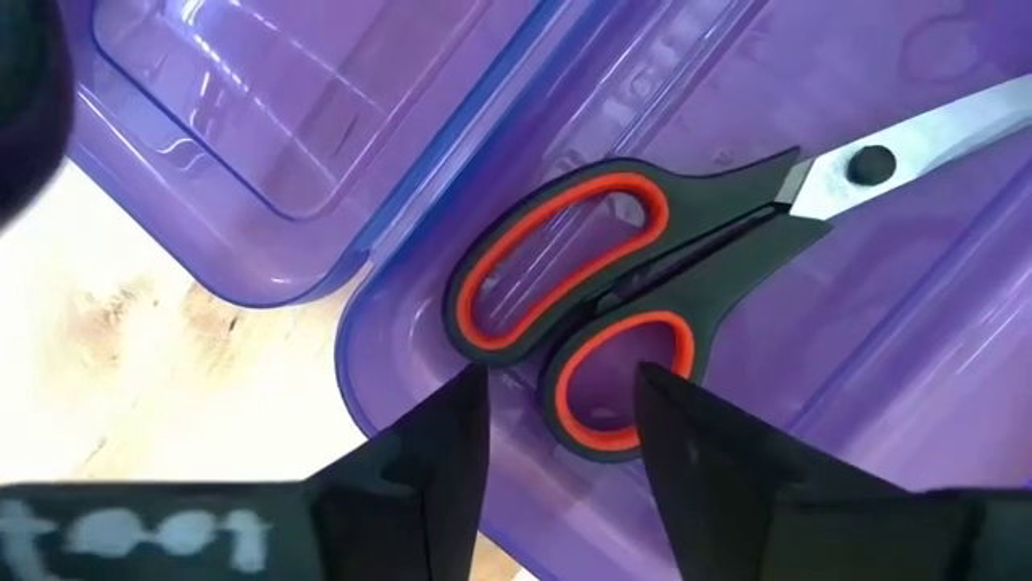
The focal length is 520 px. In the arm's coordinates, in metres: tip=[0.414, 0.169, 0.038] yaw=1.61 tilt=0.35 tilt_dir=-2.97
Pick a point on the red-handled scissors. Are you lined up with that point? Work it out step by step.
Red-handled scissors: at (647, 299)
Spot straight below the gripper: (565, 374)
Gap right in the picture ≈ 0.020 m
Gap up in the picture ≈ 0.018 m
Picture right, in the arm's axes = (cos(yaw), sin(yaw)) = (cos(1.61), sin(1.61)) = (-0.039, 0.999)
Picture up, in the arm's axes = (-sin(yaw), cos(yaw)) = (-0.999, -0.039)
Move = gap right · picture right + gap up · picture up = 0.020 · (-0.039, 0.999) + 0.018 · (-0.999, -0.039) = (-0.019, 0.019) m
Goal = tip + move = (0.414, 0.169) + (-0.019, 0.019) = (0.395, 0.188) m
Distance to move = √((-0.019)² + 0.019²) = 0.027 m
Lined up (within 0.02 m)? 0.027 ≥ 0.02, so no
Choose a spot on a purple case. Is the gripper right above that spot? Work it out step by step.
Purple case: at (903, 388)
Spot straight below the gripper: (565, 374)
Gap right in the picture ≈ 0.088 m
Gap up in the picture ≈ -0.004 m
Picture right, in the arm's axes = (cos(yaw), sin(yaw)) = (cos(1.61), sin(1.61)) = (-0.039, 0.999)
Picture up, in the arm's axes = (-sin(yaw), cos(yaw)) = (-0.999, -0.039)
Move = gap right · picture right + gap up · picture up = 0.088 · (-0.039, 0.999) + (-0.004) · (-0.999, -0.039) = (0.001, 0.088) m
Goal = tip + move = (0.414, 0.169) + (0.001, 0.088) = (0.415, 0.257) m
Distance to move = √(0.001² + 0.088²) = 0.088 m
Lined up (within 0.02 m)? 0.088 ≥ 0.02, so no
